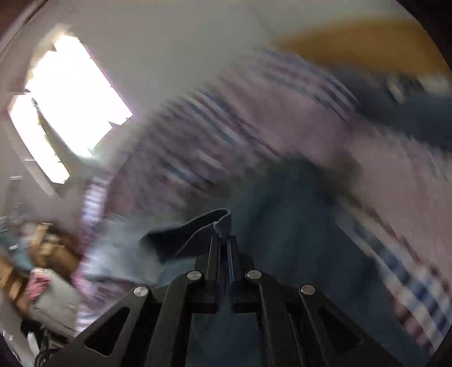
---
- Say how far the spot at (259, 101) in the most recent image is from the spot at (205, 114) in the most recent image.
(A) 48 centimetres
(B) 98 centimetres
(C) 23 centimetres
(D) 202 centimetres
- (C) 23 centimetres
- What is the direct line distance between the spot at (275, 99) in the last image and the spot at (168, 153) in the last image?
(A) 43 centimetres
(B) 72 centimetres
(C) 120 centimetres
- (A) 43 centimetres
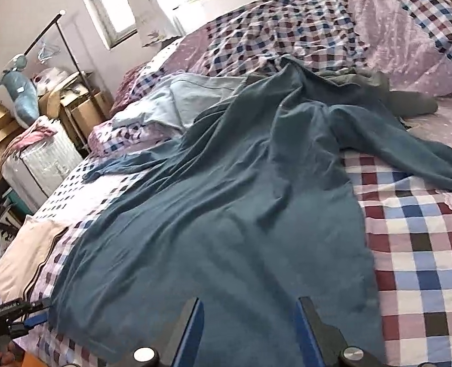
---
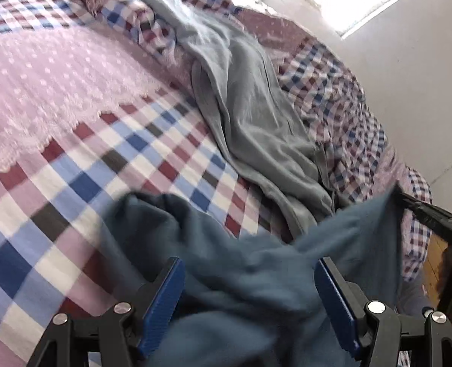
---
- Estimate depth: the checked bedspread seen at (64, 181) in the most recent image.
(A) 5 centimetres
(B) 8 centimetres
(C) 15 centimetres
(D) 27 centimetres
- (C) 15 centimetres
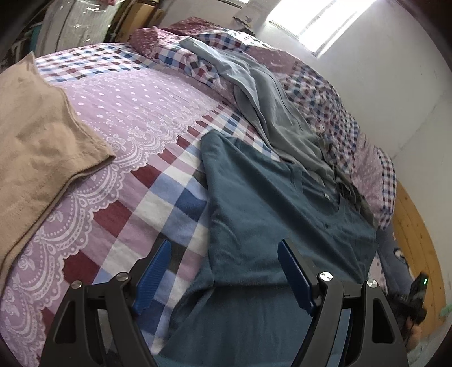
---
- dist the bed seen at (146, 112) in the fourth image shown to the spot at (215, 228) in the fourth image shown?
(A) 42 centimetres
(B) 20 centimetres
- (B) 20 centimetres
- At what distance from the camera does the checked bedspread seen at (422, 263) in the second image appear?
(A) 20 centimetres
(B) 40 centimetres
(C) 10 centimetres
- (A) 20 centimetres
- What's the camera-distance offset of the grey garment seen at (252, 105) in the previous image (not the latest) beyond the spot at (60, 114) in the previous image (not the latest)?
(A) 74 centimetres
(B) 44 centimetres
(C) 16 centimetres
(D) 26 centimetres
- (D) 26 centimetres
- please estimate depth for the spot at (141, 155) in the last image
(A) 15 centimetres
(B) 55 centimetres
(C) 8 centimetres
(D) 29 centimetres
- (A) 15 centimetres
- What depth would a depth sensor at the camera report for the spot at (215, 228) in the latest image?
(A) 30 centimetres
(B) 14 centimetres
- (B) 14 centimetres
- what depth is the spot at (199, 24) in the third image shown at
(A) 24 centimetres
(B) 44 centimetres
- (B) 44 centimetres
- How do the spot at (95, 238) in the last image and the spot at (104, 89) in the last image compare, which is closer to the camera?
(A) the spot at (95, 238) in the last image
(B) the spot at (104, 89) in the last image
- (A) the spot at (95, 238) in the last image
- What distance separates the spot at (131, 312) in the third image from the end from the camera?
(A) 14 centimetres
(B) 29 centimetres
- (B) 29 centimetres
